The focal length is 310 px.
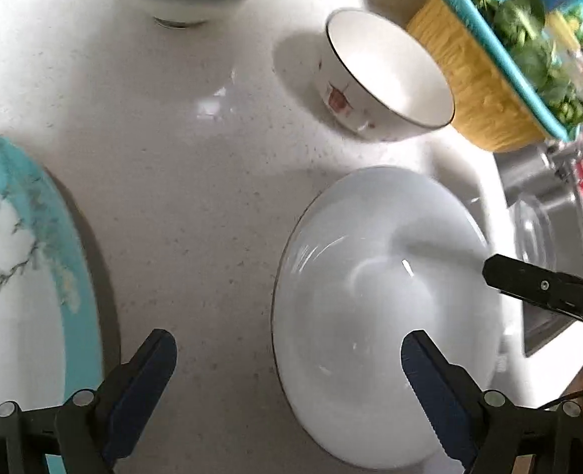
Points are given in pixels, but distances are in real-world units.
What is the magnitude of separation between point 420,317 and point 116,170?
0.210 meters

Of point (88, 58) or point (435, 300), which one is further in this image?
point (435, 300)

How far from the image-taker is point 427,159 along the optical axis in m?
0.240

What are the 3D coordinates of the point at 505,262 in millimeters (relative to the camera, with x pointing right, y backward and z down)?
(123, -148, 13)

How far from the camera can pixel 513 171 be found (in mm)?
728

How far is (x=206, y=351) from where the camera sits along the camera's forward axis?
0.141 metres

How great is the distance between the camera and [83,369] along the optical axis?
11.0 cm

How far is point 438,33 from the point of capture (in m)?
0.247

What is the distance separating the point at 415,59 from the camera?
0.787ft

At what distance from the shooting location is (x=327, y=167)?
7.61 inches

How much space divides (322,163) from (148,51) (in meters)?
0.139

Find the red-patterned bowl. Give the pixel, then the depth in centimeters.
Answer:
(383, 79), 24.1 centimeters

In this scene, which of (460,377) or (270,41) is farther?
(270,41)

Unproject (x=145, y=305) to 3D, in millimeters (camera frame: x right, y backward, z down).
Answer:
(-69, -134, 32)

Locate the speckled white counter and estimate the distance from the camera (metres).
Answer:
(197, 189), 0.157 metres

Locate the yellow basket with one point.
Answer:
(483, 79)

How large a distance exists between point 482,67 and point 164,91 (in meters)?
0.273

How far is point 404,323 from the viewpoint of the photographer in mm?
192

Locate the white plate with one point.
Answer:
(378, 324)

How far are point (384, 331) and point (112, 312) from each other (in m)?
0.157

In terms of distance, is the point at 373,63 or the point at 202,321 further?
the point at 373,63
